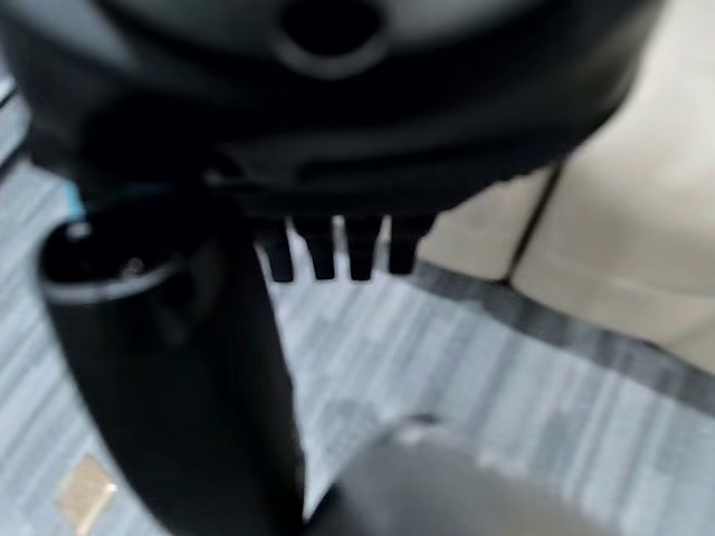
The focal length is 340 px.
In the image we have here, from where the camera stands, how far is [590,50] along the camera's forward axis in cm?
4.7

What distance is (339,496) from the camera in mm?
97

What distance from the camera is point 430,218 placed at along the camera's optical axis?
0.109 meters

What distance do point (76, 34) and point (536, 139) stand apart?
6.8 cm

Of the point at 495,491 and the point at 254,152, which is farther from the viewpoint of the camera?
the point at 495,491

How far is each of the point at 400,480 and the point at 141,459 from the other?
0.242 ft

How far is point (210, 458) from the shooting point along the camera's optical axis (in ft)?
0.211

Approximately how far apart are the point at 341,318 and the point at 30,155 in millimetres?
784

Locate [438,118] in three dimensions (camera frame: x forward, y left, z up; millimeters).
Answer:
(51, -12, 24)

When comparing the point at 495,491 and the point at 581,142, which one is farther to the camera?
the point at 495,491

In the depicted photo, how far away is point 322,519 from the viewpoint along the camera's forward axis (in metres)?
0.088

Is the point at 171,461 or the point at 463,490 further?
the point at 463,490

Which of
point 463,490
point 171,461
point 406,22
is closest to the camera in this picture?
point 406,22

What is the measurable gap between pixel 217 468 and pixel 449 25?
8.3cm

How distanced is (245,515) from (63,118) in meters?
0.083

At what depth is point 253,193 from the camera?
0.062 m

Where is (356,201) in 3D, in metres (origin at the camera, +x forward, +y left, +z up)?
(0.069, 0.000, 0.016)

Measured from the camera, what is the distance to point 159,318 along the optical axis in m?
0.051

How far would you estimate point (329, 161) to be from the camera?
2.21 inches

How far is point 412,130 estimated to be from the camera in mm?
52

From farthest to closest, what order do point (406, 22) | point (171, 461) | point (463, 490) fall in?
point (463, 490) → point (171, 461) → point (406, 22)

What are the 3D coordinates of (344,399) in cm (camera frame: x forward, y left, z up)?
(78.1, 2.6, -27.8)

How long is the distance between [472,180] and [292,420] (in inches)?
2.57
